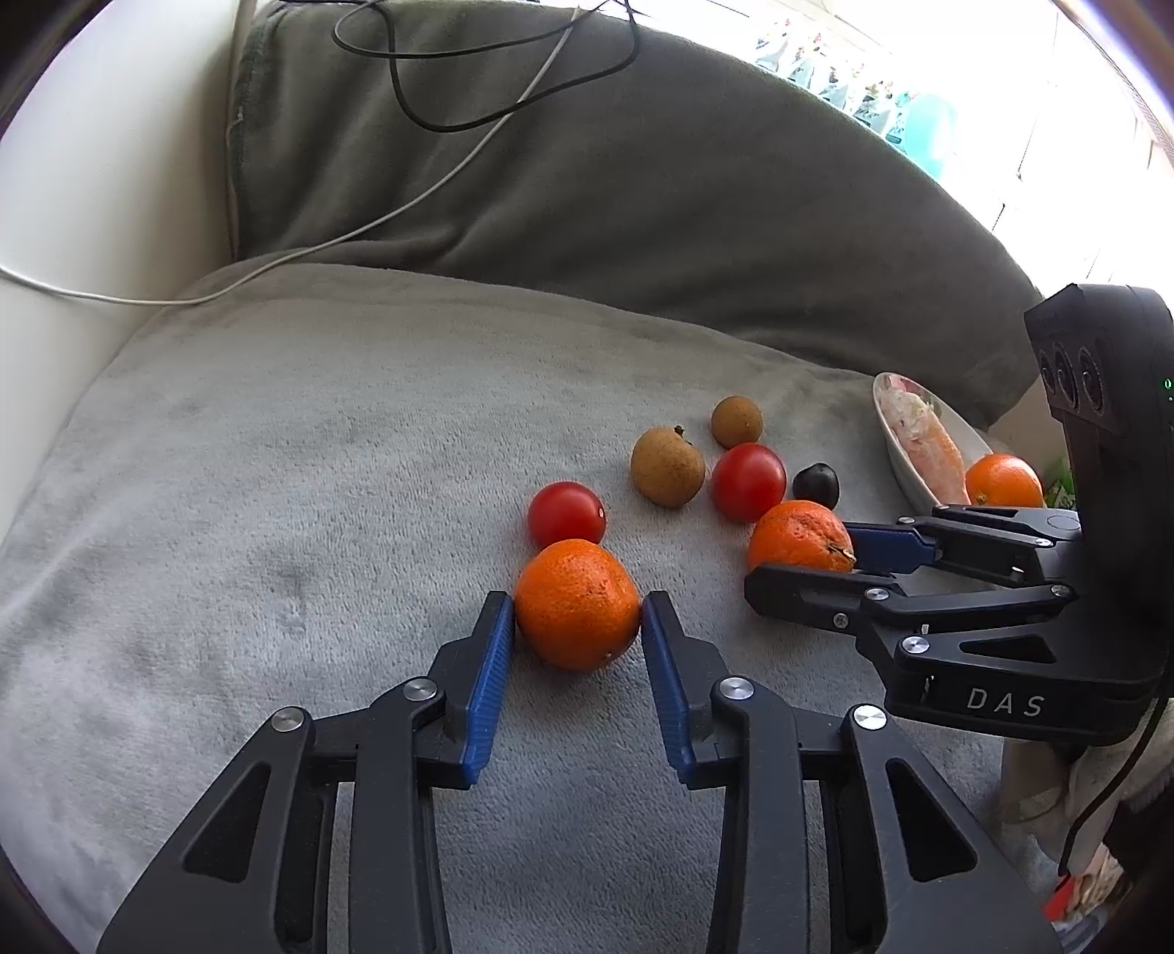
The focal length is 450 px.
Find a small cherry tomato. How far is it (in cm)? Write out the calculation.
Location: (564, 511)
Edges: (527, 517), (604, 510)
Apparent size = √((604 − 527)² + (517 − 510)²) = 77 px
Real size ≈ 2.5 cm
Distance from the camera = focal length × real size / apparent size = 450 × 2.5 / 77 = 14.6 cm
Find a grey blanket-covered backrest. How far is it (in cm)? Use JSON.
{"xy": [690, 187], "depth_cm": 24.0}
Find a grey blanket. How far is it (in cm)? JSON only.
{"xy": [287, 494], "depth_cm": 13.2}
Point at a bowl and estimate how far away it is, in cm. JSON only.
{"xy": [963, 435], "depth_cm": 26.8}
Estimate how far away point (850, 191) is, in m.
0.228
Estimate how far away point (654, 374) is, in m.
0.228
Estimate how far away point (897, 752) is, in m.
0.053
